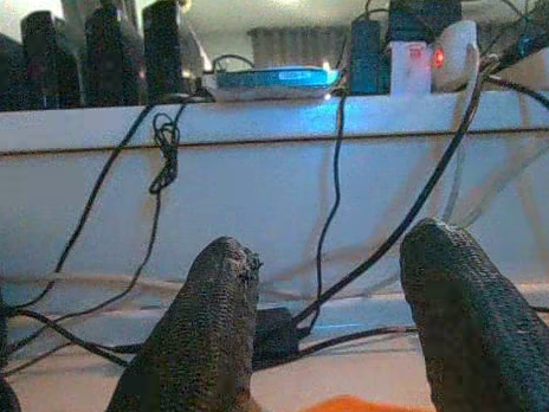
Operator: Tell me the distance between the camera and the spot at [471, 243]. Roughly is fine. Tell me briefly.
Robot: Its depth is about 9 cm.
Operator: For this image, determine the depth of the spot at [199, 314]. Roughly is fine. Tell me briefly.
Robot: 7 cm from the camera.
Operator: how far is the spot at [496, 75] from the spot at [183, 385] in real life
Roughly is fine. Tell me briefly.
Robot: 52 cm
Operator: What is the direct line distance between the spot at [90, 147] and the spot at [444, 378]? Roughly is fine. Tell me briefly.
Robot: Straight line: 44 cm.
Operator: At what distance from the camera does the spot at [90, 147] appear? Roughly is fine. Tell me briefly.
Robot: 46 cm or so.
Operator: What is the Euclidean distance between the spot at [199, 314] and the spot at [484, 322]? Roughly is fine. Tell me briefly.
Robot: It's about 4 cm.
